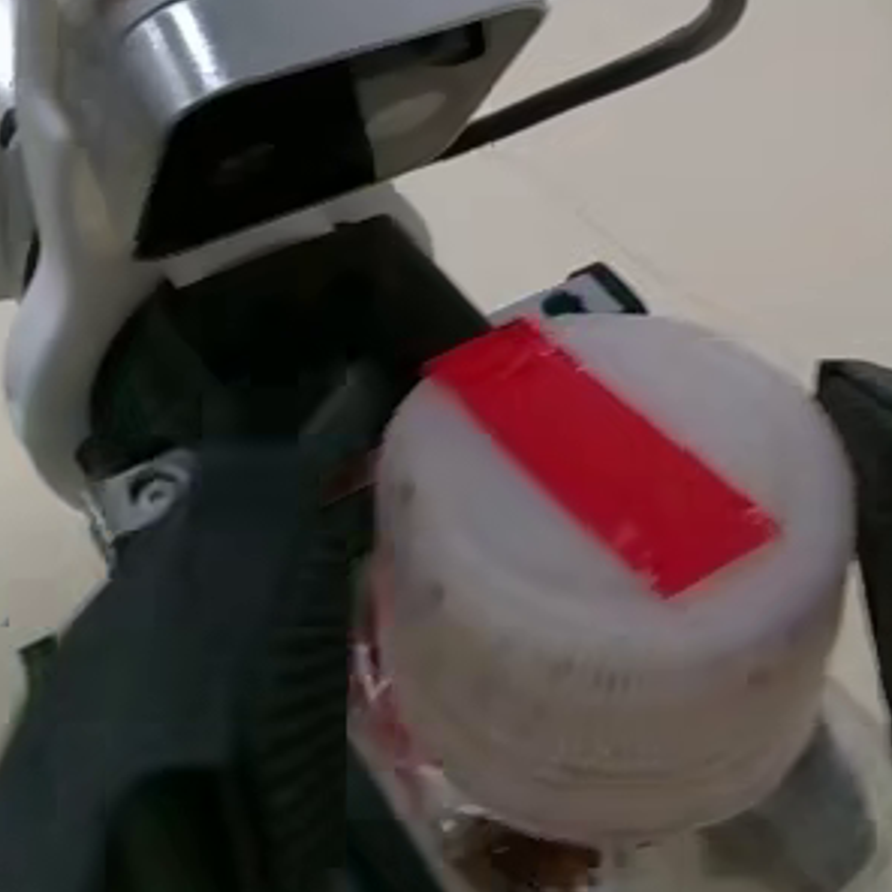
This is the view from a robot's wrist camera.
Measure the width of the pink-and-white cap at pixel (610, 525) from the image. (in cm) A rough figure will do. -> Around 4cm, I'd say.
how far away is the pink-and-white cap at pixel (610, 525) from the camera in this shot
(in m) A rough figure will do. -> About 0.09m from the camera.
